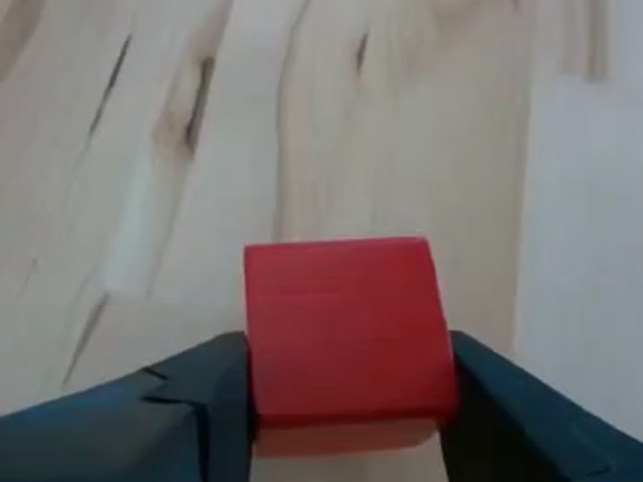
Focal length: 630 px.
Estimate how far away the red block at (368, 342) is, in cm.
9.5
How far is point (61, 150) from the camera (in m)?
0.14
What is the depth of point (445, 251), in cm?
14.1
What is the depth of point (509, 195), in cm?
14.8
